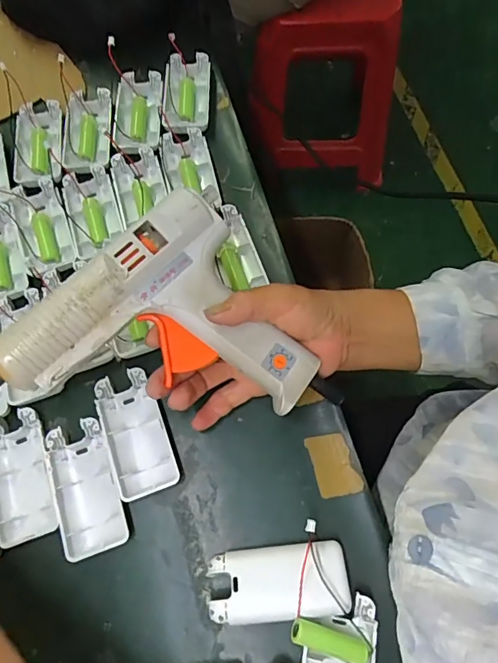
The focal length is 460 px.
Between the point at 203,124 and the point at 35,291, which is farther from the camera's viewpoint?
the point at 203,124

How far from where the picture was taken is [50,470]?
0.342 m

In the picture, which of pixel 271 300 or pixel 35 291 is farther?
pixel 35 291

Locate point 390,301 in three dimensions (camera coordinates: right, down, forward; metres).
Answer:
(0.108, -0.023, 0.353)

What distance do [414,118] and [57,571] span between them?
1.421 m

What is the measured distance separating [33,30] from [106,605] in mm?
543

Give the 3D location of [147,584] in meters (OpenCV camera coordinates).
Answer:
(-0.072, 0.181, 0.330)

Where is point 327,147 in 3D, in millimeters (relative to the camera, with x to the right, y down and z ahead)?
(190, -447, 1121)

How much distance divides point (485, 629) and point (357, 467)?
156 mm

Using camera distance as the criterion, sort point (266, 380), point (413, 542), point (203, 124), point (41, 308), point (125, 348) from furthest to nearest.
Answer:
point (203, 124) > point (125, 348) > point (266, 380) > point (41, 308) > point (413, 542)

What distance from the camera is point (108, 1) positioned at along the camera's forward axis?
17.56 inches

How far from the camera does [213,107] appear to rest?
17.68 inches

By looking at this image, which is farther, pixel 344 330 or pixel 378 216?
pixel 378 216

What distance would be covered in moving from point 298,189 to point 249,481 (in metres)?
0.987

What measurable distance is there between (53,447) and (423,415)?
32.5 centimetres

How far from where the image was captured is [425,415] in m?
0.436

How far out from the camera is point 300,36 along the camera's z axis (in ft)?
2.862

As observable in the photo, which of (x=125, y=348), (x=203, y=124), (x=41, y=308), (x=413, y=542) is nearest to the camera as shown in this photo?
(x=413, y=542)

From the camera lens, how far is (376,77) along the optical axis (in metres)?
1.006

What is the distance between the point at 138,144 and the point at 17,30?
8.13 inches

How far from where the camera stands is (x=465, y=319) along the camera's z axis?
1.137ft

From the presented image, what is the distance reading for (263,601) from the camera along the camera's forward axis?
30.6 cm

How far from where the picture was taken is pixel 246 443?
1.168 feet
